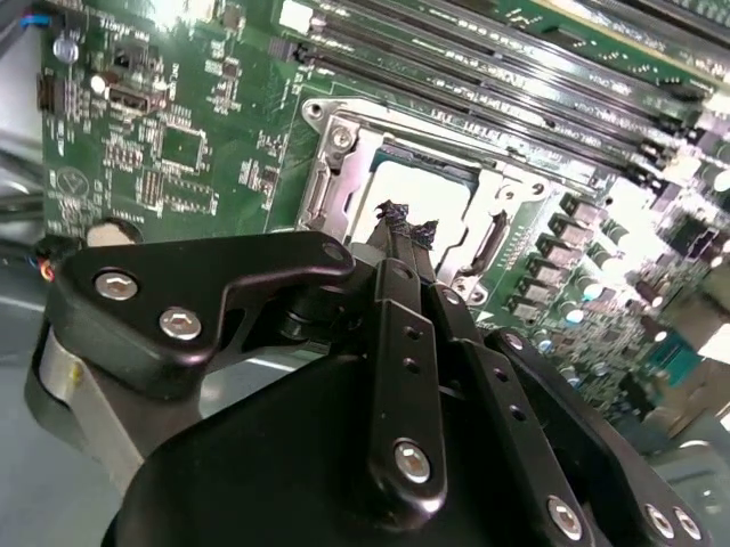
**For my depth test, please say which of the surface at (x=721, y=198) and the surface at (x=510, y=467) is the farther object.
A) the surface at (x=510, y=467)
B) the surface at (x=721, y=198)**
B

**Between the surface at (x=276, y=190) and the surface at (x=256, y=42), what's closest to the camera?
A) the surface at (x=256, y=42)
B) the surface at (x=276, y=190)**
A

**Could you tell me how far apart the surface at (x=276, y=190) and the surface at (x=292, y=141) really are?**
21 mm

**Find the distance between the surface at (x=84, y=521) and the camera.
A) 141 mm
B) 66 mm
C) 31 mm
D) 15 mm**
A

